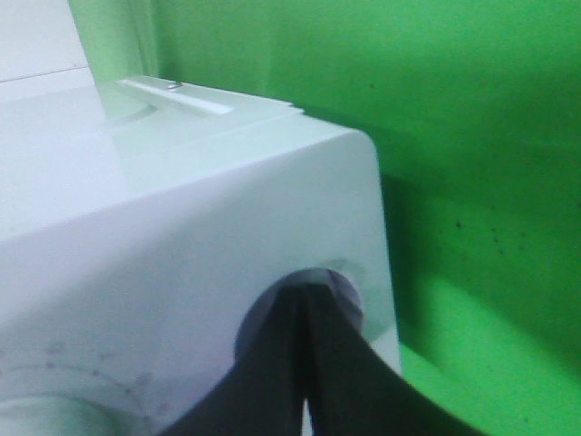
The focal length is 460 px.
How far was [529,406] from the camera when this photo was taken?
11.2cm

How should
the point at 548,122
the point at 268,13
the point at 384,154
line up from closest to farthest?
the point at 548,122
the point at 384,154
the point at 268,13

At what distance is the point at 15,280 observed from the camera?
0.258 feet

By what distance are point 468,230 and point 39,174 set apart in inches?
4.02

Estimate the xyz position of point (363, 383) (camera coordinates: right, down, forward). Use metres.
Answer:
(0.012, 0.027, 0.078)

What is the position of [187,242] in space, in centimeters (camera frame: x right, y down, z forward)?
(-2.0, 0.5, 9.0)

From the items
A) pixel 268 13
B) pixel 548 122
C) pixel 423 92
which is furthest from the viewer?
pixel 268 13

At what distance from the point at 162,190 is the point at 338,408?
0.160 ft

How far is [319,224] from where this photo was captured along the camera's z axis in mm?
103

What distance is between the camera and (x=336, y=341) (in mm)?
91

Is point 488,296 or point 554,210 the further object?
point 488,296

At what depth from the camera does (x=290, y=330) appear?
94 millimetres

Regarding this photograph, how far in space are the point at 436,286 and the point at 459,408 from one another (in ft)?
0.13

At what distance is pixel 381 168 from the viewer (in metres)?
0.13

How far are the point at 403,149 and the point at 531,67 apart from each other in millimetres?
41

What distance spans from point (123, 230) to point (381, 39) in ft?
0.25

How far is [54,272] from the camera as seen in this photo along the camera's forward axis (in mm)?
81

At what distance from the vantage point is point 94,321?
0.09 meters

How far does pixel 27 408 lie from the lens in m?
0.08

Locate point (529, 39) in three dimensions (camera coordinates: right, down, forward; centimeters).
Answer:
(4.2, -3.2, 8.1)

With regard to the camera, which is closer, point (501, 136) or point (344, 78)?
point (501, 136)

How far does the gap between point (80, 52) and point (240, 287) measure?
0.69 metres

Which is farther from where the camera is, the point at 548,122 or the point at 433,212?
the point at 433,212
